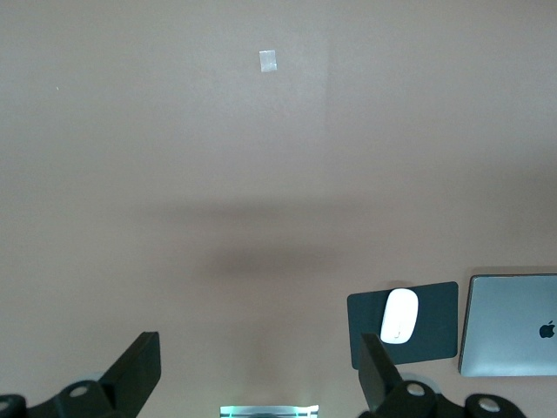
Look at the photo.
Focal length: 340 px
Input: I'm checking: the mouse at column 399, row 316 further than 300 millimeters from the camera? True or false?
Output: True.
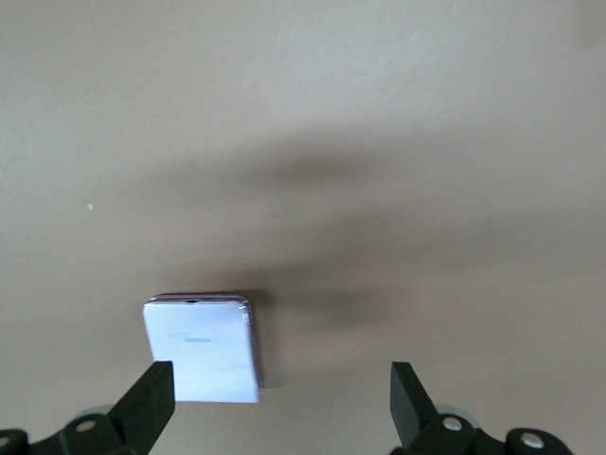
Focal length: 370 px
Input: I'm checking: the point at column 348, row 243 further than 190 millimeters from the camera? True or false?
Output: True.
